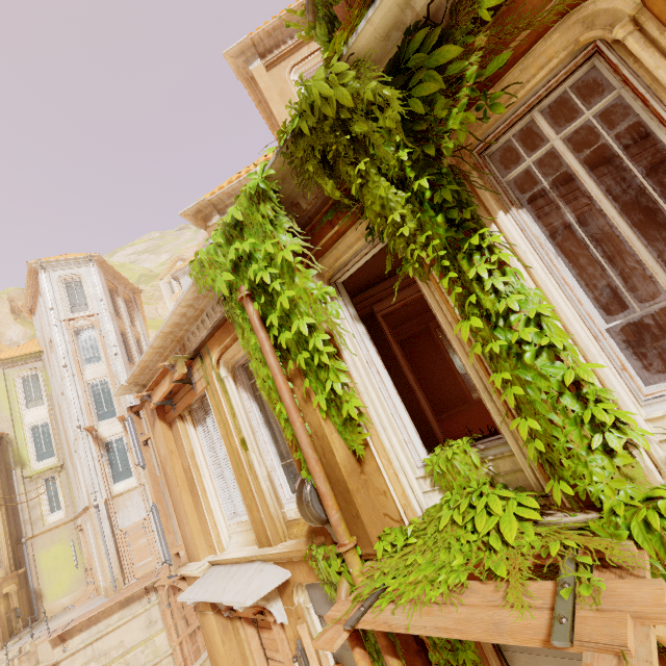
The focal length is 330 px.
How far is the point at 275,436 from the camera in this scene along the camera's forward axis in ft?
20.1

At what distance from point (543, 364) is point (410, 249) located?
5.36 feet

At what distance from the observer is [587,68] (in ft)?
8.98

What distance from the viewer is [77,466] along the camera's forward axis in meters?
20.7

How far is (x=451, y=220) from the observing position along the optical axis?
3.10 metres

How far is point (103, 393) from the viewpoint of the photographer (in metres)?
21.3

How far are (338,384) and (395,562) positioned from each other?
188 cm

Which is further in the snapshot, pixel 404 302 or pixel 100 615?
pixel 100 615

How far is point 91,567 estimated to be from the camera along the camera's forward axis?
19.6 m

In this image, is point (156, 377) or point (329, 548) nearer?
point (329, 548)

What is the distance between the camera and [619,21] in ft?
7.94

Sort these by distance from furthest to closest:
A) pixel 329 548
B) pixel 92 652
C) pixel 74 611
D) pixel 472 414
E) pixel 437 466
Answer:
1. pixel 74 611
2. pixel 92 652
3. pixel 472 414
4. pixel 329 548
5. pixel 437 466

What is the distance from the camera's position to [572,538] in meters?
2.54

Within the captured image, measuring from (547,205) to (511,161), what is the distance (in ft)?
8.28

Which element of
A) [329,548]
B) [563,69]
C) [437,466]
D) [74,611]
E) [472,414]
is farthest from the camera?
[74,611]

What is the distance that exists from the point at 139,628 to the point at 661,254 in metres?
23.8

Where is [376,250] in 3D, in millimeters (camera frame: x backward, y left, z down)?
(-4297, -557, -1068)

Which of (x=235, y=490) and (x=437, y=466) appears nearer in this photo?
(x=437, y=466)

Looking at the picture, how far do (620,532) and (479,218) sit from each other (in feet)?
8.52

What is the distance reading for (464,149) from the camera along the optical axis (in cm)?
303

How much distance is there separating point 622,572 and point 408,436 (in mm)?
2202

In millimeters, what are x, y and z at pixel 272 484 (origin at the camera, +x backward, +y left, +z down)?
(-5977, 1093, 2717)

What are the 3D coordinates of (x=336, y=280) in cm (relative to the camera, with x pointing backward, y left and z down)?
(-463, -5, -73)
